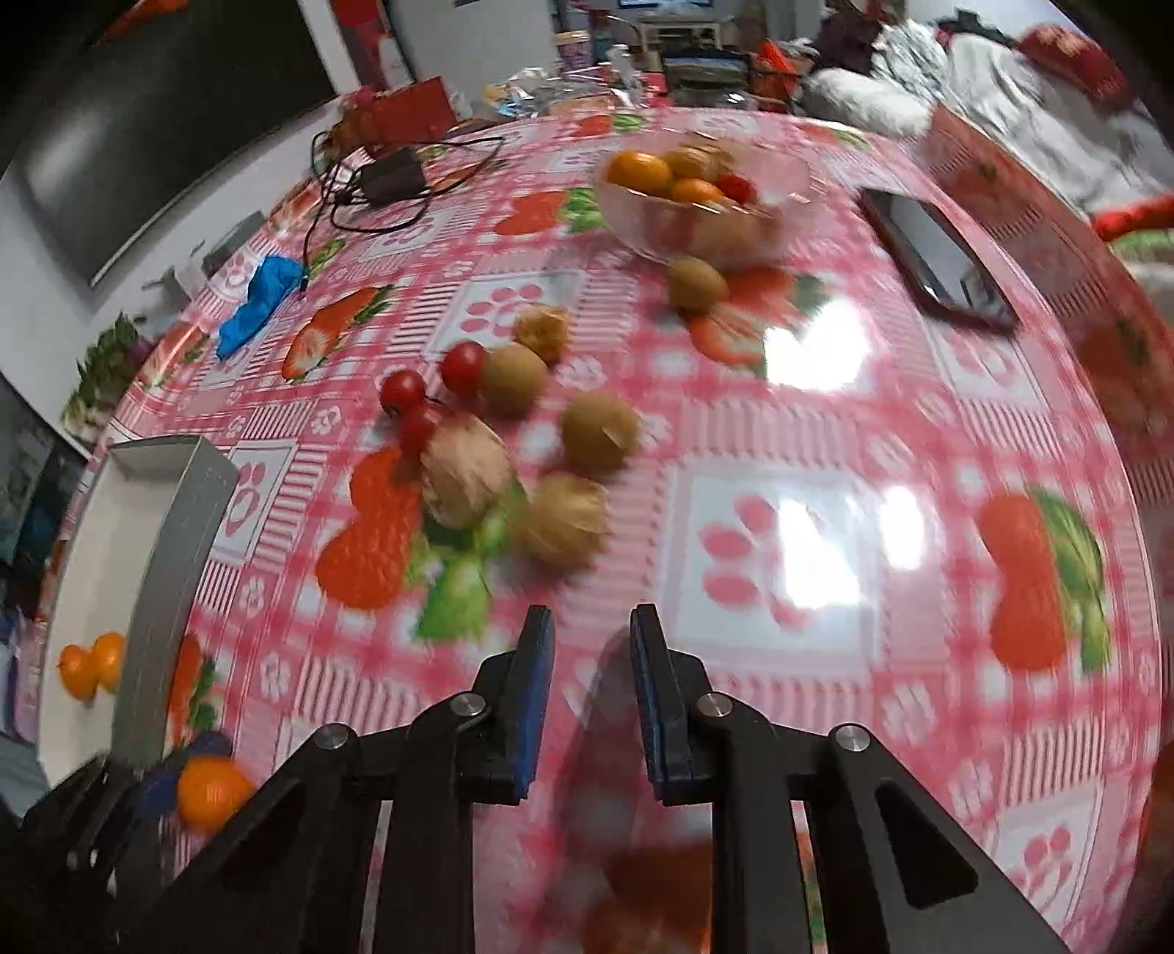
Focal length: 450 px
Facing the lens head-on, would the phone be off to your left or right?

Left

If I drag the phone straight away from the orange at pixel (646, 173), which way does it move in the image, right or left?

Right

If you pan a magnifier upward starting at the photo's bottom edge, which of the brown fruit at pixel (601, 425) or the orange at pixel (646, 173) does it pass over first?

The brown fruit

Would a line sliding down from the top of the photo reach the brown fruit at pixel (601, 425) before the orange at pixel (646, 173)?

No

